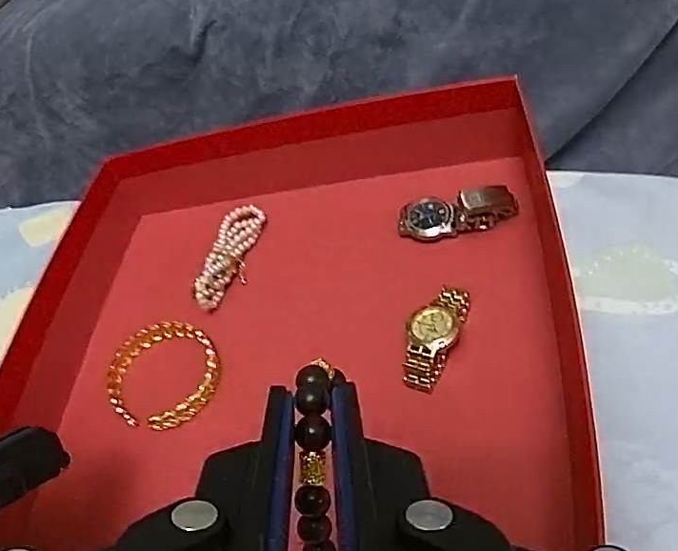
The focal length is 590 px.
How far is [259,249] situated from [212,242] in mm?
31

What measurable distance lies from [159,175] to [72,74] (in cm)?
62.5

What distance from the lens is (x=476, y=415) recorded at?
0.215m

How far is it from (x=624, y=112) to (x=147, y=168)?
551 millimetres

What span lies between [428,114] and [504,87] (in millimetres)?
41

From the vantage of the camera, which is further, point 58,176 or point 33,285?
point 58,176

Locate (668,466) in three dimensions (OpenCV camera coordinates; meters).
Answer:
(0.119, 0.070, 0.180)

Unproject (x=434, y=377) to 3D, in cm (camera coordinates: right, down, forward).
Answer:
(3.8, 4.0, 22.8)

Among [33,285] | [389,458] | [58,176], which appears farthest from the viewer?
[58,176]

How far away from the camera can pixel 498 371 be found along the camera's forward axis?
0.224 meters

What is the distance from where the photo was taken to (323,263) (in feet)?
0.948

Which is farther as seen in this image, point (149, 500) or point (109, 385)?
point (109, 385)

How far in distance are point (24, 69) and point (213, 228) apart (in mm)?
742

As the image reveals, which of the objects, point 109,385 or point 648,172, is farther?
point 648,172

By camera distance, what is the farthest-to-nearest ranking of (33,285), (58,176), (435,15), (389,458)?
(58,176)
(435,15)
(33,285)
(389,458)

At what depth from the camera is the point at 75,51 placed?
788mm

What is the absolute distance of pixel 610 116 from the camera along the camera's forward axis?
2.052ft

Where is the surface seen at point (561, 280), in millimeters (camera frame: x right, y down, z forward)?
(78, 2, 196)

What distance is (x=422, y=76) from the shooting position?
67.5 centimetres

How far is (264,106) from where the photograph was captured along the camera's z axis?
2.507ft

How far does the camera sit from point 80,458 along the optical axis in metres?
0.250

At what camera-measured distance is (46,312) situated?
268mm

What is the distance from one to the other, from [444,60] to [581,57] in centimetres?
16.3
